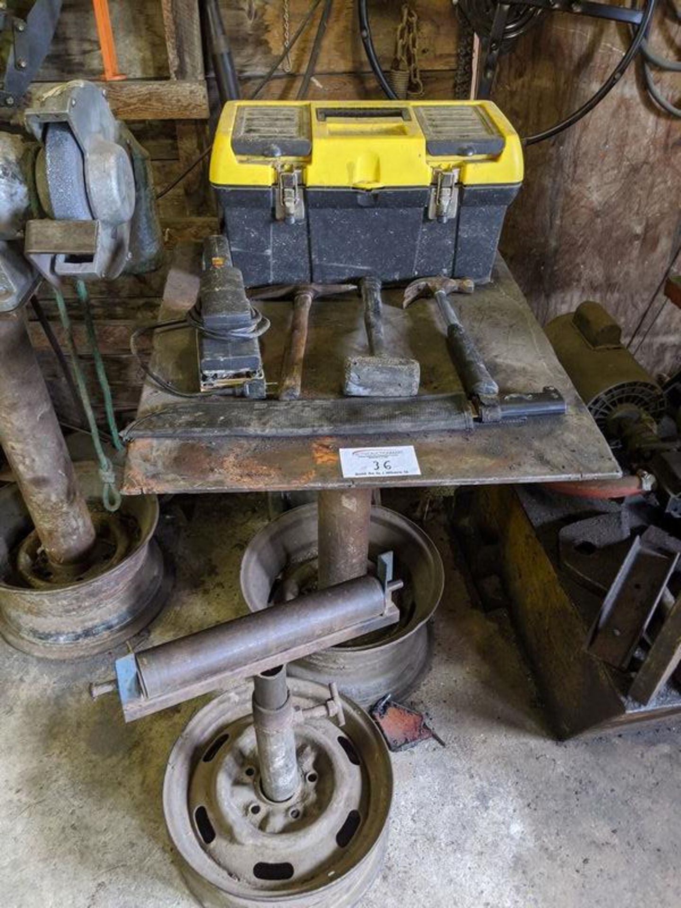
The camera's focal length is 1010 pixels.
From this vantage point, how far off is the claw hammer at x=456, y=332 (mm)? 1573 mm
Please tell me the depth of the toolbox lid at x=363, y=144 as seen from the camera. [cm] 158.1 cm
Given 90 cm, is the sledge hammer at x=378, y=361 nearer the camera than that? No
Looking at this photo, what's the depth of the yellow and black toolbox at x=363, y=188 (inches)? 63.0 in
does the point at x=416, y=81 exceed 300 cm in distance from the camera No
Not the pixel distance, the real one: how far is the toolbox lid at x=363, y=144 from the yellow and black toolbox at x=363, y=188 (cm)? 6.6 cm
